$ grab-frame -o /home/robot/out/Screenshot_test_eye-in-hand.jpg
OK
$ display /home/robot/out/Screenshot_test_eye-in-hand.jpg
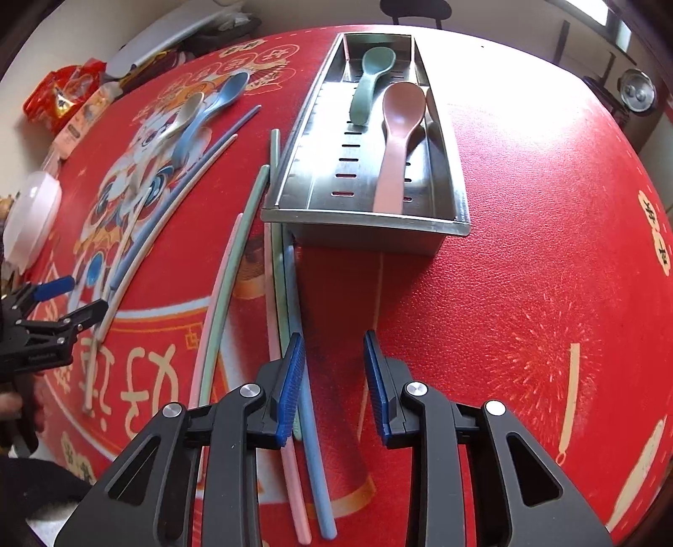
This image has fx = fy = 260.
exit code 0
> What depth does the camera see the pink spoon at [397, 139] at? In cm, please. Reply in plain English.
Its depth is about 15.0 cm.
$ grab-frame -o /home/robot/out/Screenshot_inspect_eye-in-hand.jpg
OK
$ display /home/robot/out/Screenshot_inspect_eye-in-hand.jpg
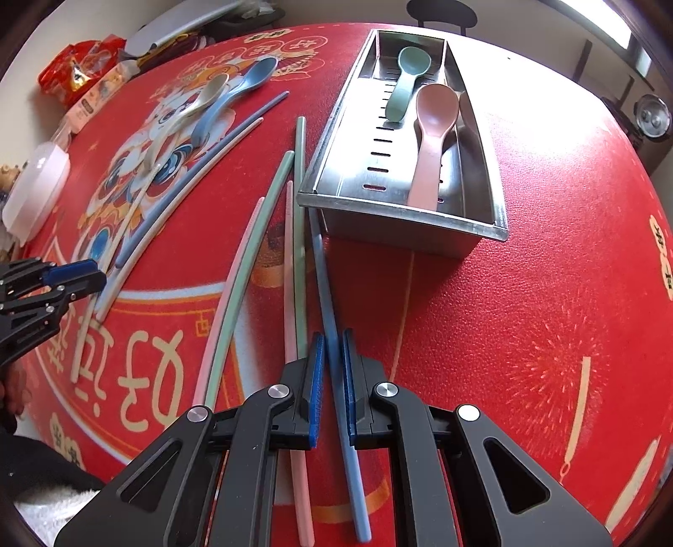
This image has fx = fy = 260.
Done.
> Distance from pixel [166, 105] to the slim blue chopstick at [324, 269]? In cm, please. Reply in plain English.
roughly 36.7 cm
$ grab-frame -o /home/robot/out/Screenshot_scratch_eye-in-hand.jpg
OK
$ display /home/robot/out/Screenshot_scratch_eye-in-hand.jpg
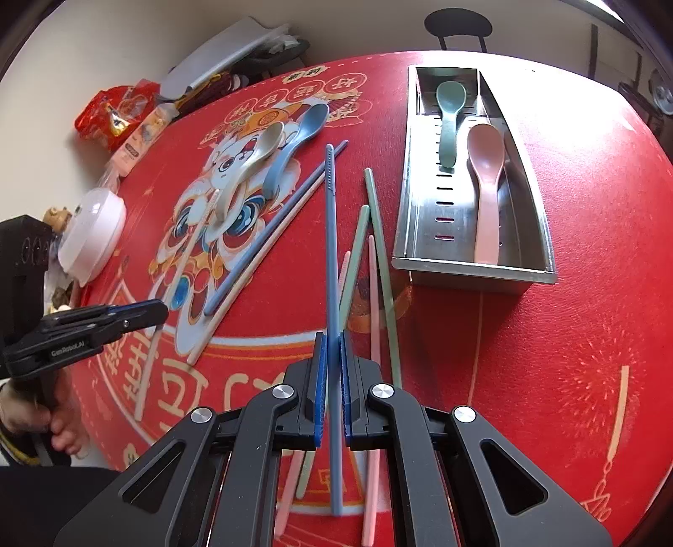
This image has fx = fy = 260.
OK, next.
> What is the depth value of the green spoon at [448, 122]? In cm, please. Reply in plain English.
It's roughly 19.5 cm from the lens.
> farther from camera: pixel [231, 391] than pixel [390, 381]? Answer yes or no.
yes
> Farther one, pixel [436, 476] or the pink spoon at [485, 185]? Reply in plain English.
The pink spoon at [485, 185] is the more distant one.
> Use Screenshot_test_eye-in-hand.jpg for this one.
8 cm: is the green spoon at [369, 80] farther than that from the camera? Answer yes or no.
yes
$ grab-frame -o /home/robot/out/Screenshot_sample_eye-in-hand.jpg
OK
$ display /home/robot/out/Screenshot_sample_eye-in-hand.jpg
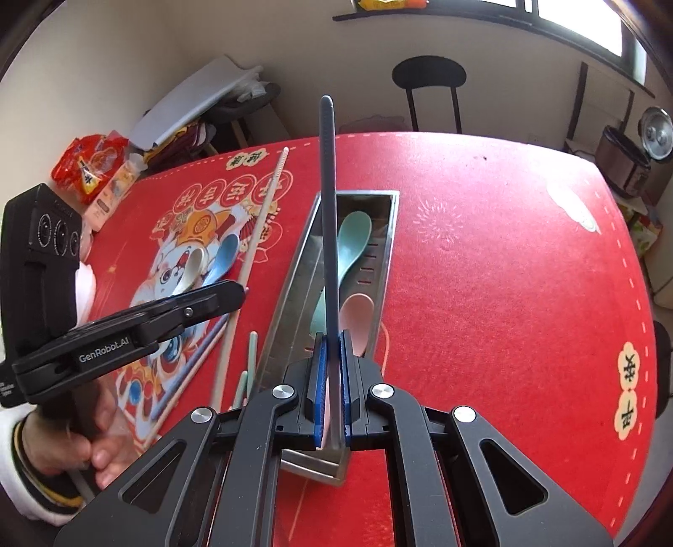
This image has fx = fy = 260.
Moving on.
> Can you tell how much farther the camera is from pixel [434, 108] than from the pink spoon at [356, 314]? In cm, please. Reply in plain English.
Around 64.1 cm deeper.
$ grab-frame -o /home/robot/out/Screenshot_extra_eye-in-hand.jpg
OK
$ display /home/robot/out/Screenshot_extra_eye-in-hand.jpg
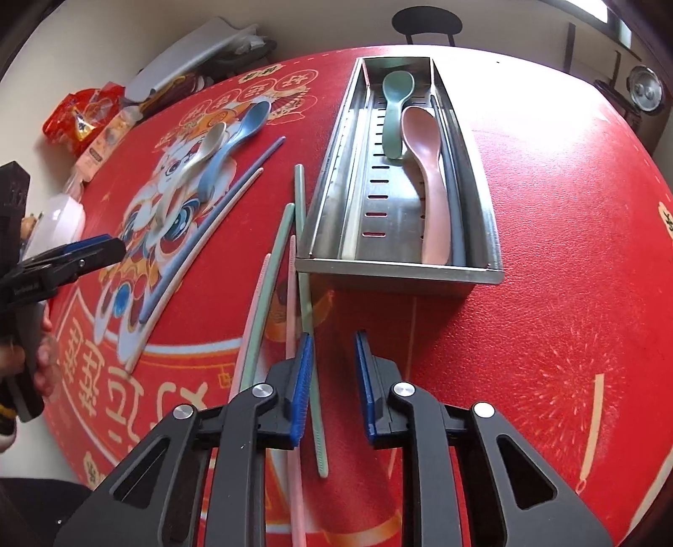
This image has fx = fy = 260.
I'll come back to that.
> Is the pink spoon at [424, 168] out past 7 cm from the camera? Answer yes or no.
yes
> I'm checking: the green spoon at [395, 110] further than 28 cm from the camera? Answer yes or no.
no
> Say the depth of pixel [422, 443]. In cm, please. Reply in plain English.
Around 5.4 cm.
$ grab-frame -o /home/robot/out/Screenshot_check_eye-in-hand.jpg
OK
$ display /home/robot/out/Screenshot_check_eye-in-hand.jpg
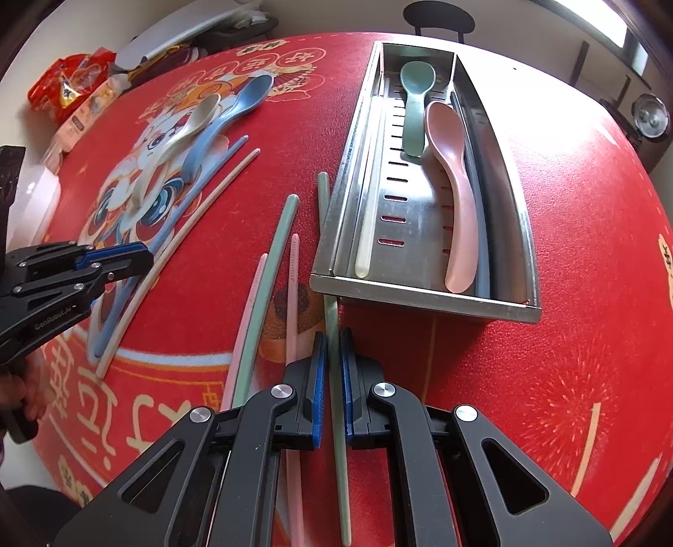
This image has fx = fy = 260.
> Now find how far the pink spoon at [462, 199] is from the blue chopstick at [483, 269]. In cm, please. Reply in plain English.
The distance is about 4.0 cm.
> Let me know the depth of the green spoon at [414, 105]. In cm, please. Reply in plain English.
I'd estimate 16.1 cm.
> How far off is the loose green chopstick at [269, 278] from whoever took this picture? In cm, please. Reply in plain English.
Maybe 14.0 cm.
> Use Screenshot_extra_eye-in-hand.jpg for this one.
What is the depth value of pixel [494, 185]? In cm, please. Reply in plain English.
15.9 cm.
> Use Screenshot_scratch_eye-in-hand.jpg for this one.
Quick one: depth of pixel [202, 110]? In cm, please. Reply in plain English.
53.4 cm from the camera.
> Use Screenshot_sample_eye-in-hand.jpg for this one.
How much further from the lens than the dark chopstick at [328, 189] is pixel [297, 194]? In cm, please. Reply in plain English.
Roughly 27.4 cm farther from the camera.
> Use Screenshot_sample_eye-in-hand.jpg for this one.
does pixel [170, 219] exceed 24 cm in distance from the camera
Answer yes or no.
yes
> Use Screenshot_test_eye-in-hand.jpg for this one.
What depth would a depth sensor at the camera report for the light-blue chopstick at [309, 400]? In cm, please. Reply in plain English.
12.3 cm, roughly.
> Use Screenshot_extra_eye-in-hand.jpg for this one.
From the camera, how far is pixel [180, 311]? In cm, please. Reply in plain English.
18.3 cm, roughly.
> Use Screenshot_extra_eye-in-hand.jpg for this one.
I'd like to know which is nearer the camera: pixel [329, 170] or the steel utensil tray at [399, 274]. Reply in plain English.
The steel utensil tray at [399, 274], I think.
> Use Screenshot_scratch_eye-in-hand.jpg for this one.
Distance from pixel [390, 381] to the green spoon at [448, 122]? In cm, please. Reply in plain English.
Looks like 22.8 cm.
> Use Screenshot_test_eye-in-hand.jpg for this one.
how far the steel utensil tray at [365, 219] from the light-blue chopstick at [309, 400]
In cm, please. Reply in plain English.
My estimate is 9.3 cm.
